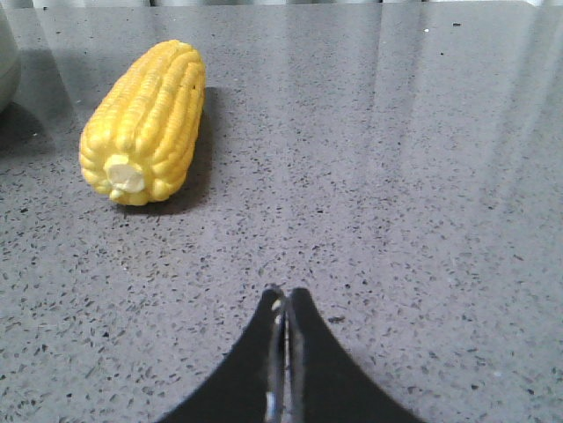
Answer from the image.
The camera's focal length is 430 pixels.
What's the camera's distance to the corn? 0.201 m
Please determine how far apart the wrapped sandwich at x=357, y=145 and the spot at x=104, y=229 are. Not found
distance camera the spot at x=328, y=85 0.350 m
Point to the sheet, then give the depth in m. No sheet in this image
